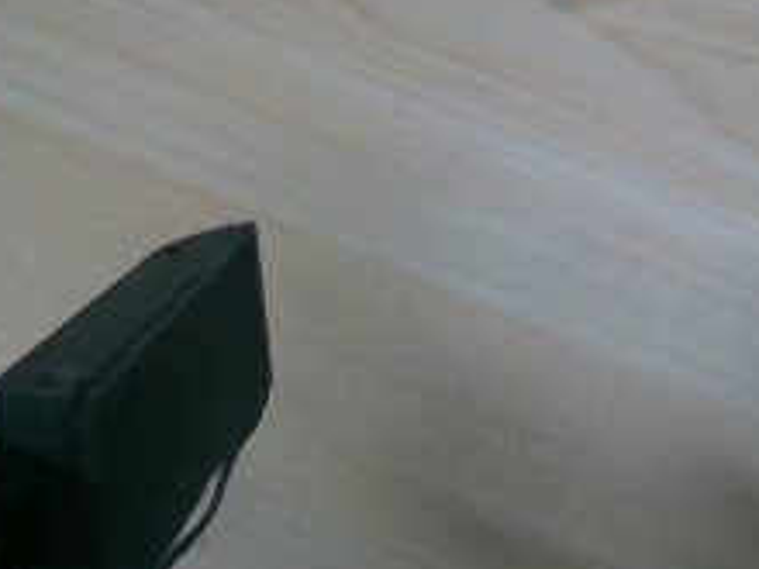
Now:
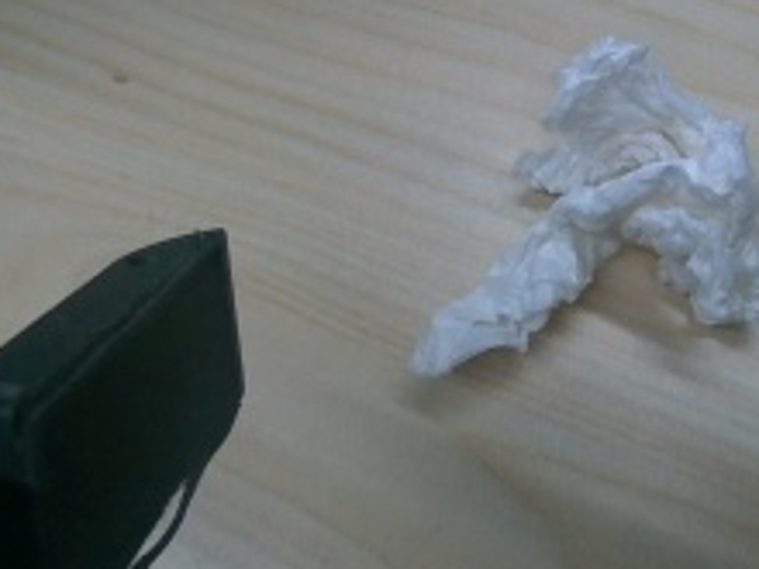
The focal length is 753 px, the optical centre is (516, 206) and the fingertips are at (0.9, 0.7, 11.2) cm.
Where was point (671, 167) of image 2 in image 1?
out of view
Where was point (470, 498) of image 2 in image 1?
[607, 59]
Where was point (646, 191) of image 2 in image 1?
out of view
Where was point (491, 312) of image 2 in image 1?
out of view
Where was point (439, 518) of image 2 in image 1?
[584, 71]
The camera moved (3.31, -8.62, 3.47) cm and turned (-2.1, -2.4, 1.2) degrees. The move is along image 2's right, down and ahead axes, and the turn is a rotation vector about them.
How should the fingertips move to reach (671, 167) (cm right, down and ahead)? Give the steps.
Match in image 1: out of view, so can't triangulate
Depth by eye ≈ 12.4 cm
Right of the camera = (x - centre x) × depth / focal length = (671 - 516) × 12.4 / 753 = 2.6 cm
Down from the camera = (y - centre y) × depth / focal length = (167 - 206) × 12.4 / 753 = -0.6 cm
Offset = (right, down, depth) - fingertips = (2.6, -0.6, 12.4) - (0.9, 0.7, 11.2) = (1.7, -1.3, 1.2) cm
Would closing now pinch that exact spot? maybe
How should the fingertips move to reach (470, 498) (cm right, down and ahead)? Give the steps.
Match in image 1: (607, 59)
Lens distortion: small
Corrected for the turn = (607, 59) rotated by (2.1, 2.4, -1.2) degrees = (637, 27)
Shift in y = 27 - 498 = -471 px
Pixels from centre = 27 - 206 = -179 px
Depth = (focal length × move down - pixels from centre × move ahead) / shift = (753 × (-8.62) - (-179) × 3.47) / (-471) = (-6490.86 - (-621.13)) / (-471) = -5869.73 / (-471) = 12.5 cm
Right of the camera = (x - centre x) × depth / focal length = (470 - 516) × 12.5 / 753 = -0.8 cm
Down from the camera = (y - centre y) × depth / focal length = (498 - 206) × 12.5 / 753 = 4.8 cm
Offset = (right, down, depth) - fingertips = (-0.8, 4.8, 12.5) - (0.9, 0.7, 11.2) = (-1.7, 4.1, 1.3) cm
Would closing now pinch that exact spot? no
